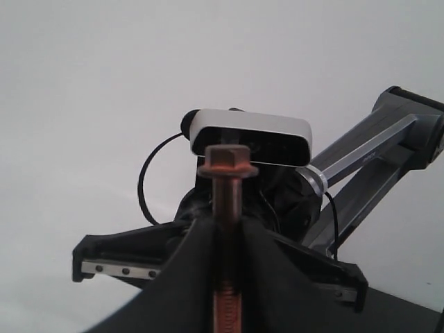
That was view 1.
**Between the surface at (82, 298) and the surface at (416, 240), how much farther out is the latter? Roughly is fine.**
Around 264mm deeper.

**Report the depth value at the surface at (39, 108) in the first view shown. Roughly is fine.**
It's 696mm away.

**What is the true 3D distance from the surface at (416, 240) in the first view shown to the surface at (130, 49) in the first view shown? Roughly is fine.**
Around 698mm.

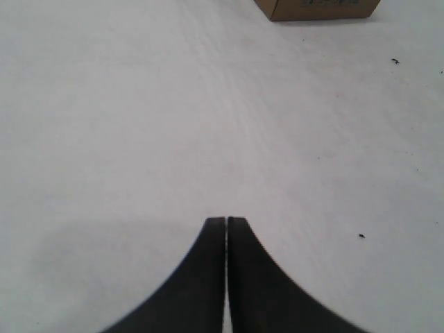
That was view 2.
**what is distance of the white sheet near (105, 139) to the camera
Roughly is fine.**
231mm, roughly.

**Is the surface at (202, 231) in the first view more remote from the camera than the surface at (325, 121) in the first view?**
No

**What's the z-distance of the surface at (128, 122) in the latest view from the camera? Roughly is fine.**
245mm or so.

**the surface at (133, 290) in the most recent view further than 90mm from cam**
Yes

